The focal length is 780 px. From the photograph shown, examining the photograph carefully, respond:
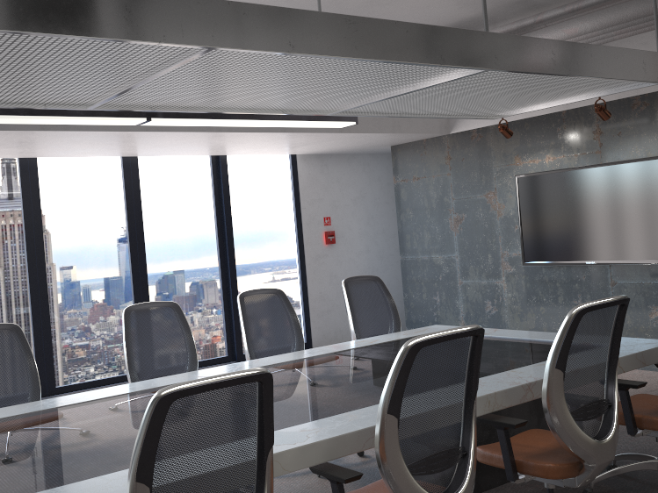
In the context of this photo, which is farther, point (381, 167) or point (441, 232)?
point (381, 167)

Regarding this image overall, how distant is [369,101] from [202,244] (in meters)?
4.92

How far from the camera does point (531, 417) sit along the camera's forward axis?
4734mm

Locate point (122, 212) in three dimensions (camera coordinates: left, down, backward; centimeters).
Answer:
(232, -38, -862)

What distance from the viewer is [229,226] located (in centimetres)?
940

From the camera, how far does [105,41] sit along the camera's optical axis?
2842 mm

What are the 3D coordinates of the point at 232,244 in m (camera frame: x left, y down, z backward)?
(1.17, -0.03, -9.40)

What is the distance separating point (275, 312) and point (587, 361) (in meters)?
2.51

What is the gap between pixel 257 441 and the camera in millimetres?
2423

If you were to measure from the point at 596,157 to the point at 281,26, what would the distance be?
5233 millimetres

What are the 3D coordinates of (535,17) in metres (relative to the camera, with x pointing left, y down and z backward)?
(-1.70, -1.90, -6.50)

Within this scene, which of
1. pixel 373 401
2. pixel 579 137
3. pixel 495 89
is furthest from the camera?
pixel 579 137

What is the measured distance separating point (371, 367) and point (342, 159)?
631 centimetres

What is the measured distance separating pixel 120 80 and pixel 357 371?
2.02 meters

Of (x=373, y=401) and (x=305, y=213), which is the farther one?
(x=305, y=213)

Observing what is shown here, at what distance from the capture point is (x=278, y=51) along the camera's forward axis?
319 cm

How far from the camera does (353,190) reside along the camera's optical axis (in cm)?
1060

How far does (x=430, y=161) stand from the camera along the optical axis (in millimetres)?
9361

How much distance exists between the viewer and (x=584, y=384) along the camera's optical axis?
11.7 feet

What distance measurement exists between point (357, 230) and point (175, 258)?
2.74 meters

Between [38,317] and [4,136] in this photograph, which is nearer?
[4,136]

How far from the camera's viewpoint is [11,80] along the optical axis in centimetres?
331

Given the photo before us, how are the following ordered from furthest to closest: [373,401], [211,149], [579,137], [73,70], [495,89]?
[211,149], [579,137], [495,89], [373,401], [73,70]
